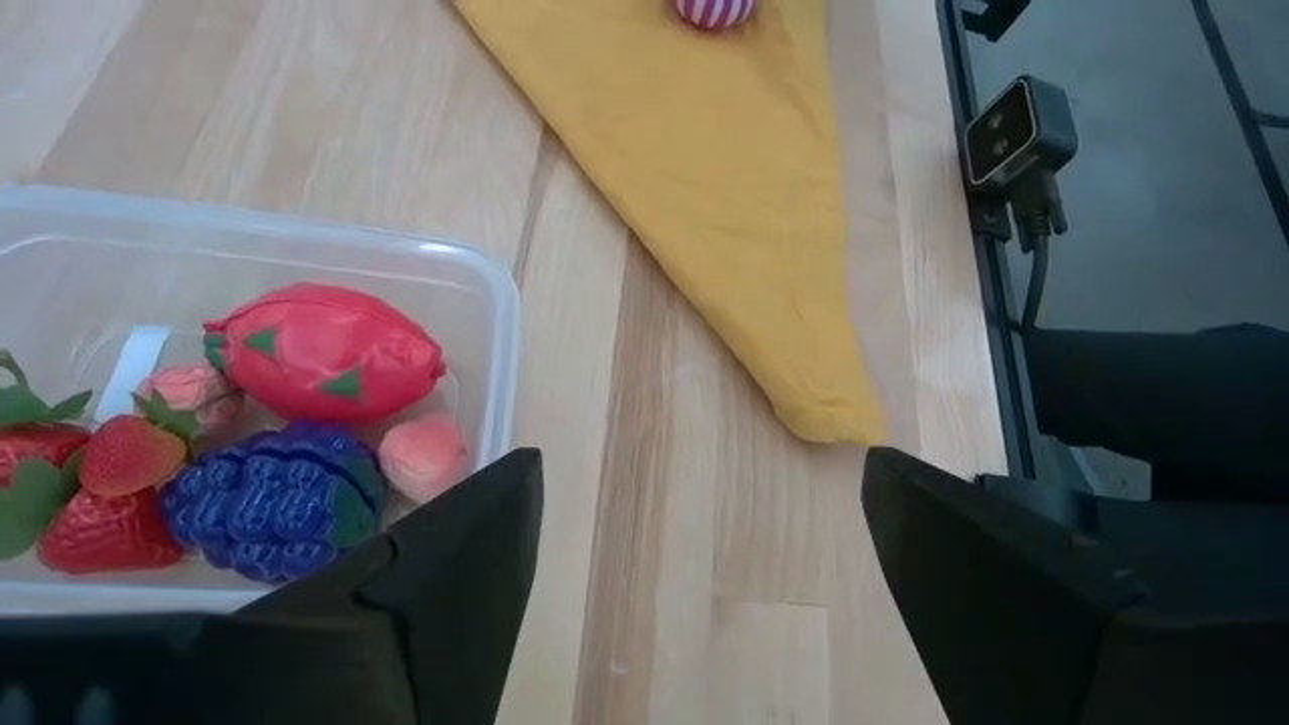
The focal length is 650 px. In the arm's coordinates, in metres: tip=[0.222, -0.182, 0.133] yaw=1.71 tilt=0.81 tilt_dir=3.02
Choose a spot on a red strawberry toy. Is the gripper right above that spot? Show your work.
Red strawberry toy: pixel (109, 534)
Where the gripper would land: (579, 578)
Gap right in the image ≈ -0.141 m
Gap up in the image ≈ 0.006 m
Image right, in the arm's axes = (cos(yaw), sin(yaw)) = (cos(1.71), sin(1.71)) = (-0.139, 0.990)
Image up, in the arm's axes = (-sin(yaw), cos(yaw)) = (-0.990, -0.139)
Move = gap right * image right + gap up * image up = -0.141 * (-0.139, 0.990) + 0.006 * (-0.990, -0.139) = (0.014, -0.140) m
New position = tip + move = (0.222, -0.182) + (0.014, -0.140) = (0.236, -0.322) m
Length of the move = sqrt(0.014^2 + (-0.140)^2) = 0.141 m
Lined up (within 0.02 m)? 0.141 >= 0.02, so no
